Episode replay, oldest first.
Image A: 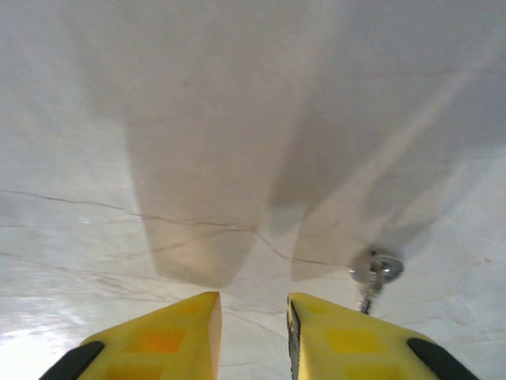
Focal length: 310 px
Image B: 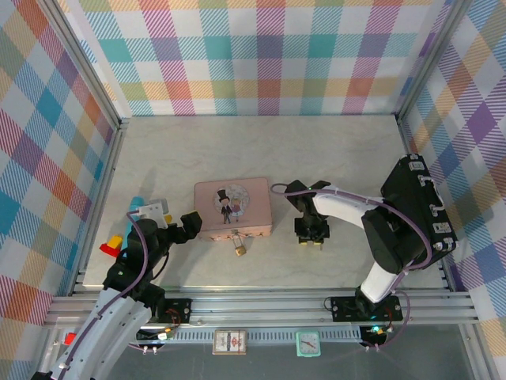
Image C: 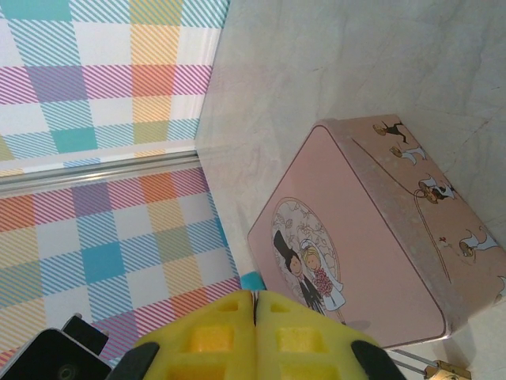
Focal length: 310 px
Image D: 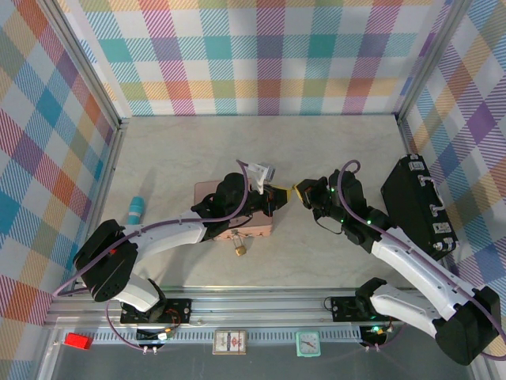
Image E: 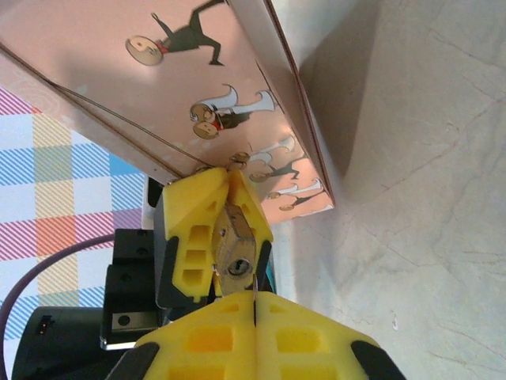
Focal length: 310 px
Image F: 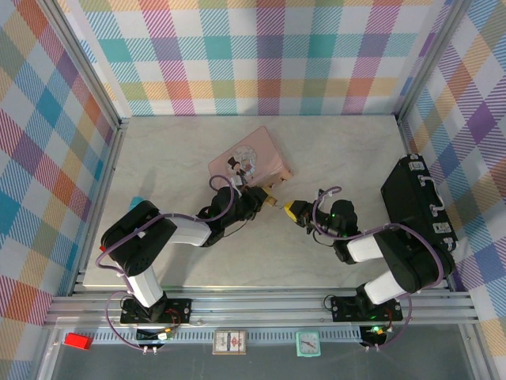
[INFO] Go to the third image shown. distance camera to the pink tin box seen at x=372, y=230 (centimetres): 23
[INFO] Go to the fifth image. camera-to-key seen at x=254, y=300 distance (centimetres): 8
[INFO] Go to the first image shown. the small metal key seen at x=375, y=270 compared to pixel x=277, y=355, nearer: small metal key seen at x=375, y=270
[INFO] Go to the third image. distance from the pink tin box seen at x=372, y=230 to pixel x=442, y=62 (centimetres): 14
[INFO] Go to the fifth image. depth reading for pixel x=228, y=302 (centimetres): 8
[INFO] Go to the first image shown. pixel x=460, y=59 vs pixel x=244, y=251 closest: pixel x=460, y=59
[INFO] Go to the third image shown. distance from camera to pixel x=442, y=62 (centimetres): 24
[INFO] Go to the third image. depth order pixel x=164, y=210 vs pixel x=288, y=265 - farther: pixel x=164, y=210
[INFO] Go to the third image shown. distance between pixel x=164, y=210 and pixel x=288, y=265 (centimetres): 59
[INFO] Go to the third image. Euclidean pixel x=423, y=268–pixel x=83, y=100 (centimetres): 68
